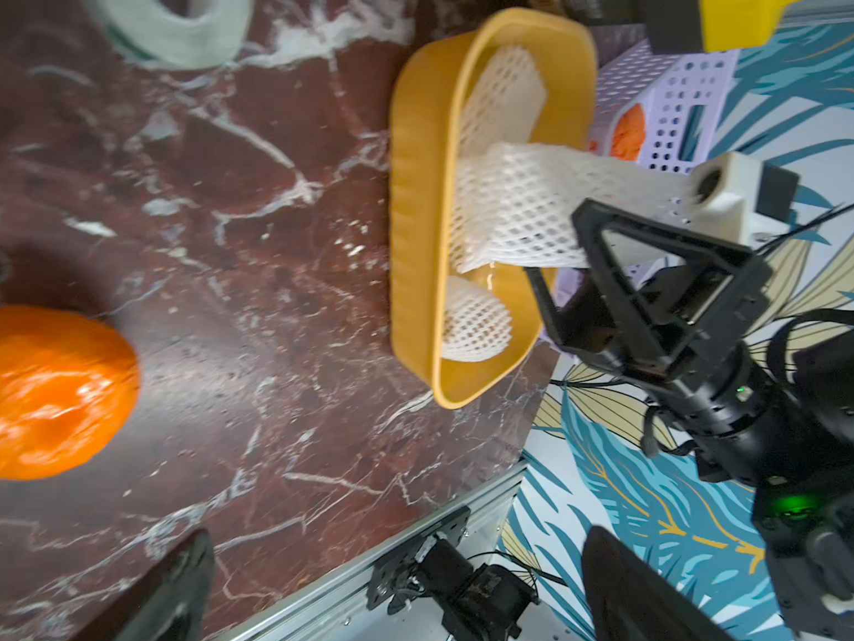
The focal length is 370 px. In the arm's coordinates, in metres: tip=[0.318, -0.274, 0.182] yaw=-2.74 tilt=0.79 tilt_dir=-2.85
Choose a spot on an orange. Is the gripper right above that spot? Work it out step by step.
Orange: at (26, 384)
Spot straight below the gripper: (175, 314)
Error right in the picture ≈ -0.058 m
Error up in the picture ≈ 0.012 m (measured parallel to the ground, though from here the point appears below the landing spot)
Picture right, in the arm's axes = (cos(yaw), sin(yaw)) = (cos(-2.74), sin(-2.74)) = (-0.920, -0.391)
Picture up, in the arm's axes = (-sin(yaw), cos(yaw)) = (0.391, -0.920)
Move = error right * picture right + error up * picture up = -0.058 * (-0.920, -0.391) + 0.012 * (0.391, -0.920) = (0.058, 0.012) m
New position = tip + move = (0.318, -0.274) + (0.058, 0.012) = (0.376, -0.262) m
Length of the move = sqrt(0.058^2 + 0.012^2) = 0.059 m
Lined up (within 0.02 m)? 0.059 >= 0.02, so no
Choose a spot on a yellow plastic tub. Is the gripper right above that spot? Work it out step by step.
Yellow plastic tub: at (444, 67)
Spot straight below the gripper: (175, 314)
Error right in the picture ≈ 0.145 m
Error up in the picture ≈ 0.101 m
Picture right, in the arm's axes = (cos(yaw), sin(yaw)) = (cos(-2.74), sin(-2.74)) = (-0.920, -0.391)
Picture up, in the arm's axes = (-sin(yaw), cos(yaw)) = (0.391, -0.920)
Move = error right * picture right + error up * picture up = 0.145 * (-0.920, -0.391) + 0.101 * (0.391, -0.920) = (-0.094, -0.150) m
New position = tip + move = (0.318, -0.274) + (-0.094, -0.150) = (0.224, -0.424) m
Length of the move = sqrt((-0.094)^2 + (-0.150)^2) = 0.177 m
Lined up (within 0.02 m)? 0.177 >= 0.02, so no
